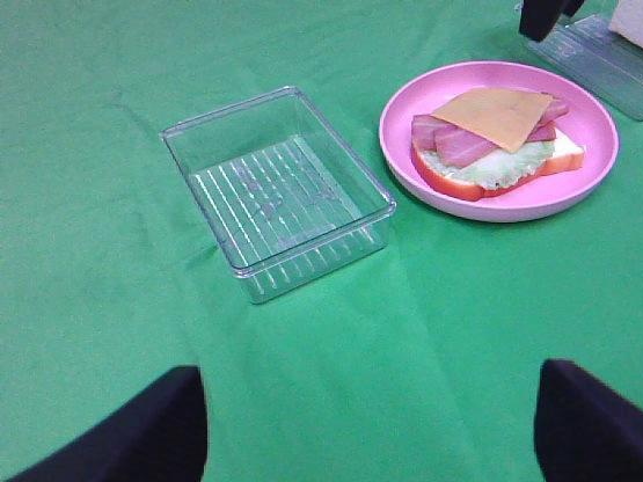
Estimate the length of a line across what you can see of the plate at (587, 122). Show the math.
Real size ≈ 20.8 cm
Edges: (380, 141), (618, 141)
Size in the image = 618 − 380 = 238 px
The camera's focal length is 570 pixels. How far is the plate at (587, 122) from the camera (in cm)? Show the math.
Depth = focal length × real size / size in the image = 570 × 20.8 / 238 = 49.8 cm
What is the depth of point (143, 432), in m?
0.09
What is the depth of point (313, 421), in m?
0.38
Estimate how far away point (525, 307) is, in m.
0.43
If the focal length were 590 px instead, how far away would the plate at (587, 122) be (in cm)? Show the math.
Depth = focal length × real size / size in the image = 590 × 20.8 / 238 = 51.6 cm
